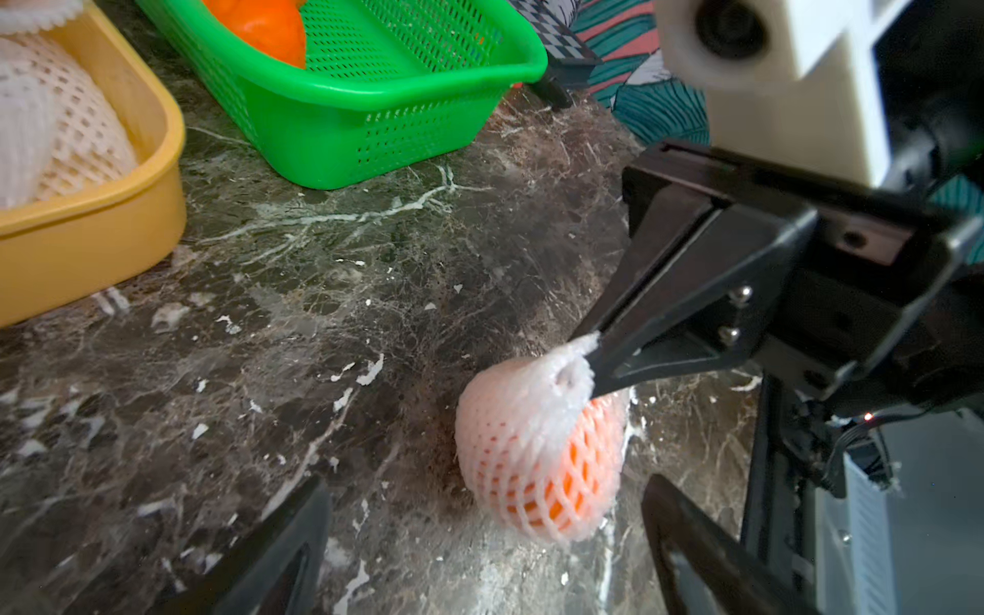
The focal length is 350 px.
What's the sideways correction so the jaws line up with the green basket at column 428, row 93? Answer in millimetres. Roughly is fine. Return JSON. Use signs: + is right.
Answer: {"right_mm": -31}
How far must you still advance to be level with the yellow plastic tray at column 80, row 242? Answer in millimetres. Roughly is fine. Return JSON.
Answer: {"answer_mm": 65}
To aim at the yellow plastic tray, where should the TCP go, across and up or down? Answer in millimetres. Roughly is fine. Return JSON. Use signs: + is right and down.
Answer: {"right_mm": -155, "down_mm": -46}
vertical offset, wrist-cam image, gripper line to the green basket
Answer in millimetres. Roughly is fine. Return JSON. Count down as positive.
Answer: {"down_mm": -97}
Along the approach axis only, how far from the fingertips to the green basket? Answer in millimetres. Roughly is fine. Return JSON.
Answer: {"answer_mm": 163}
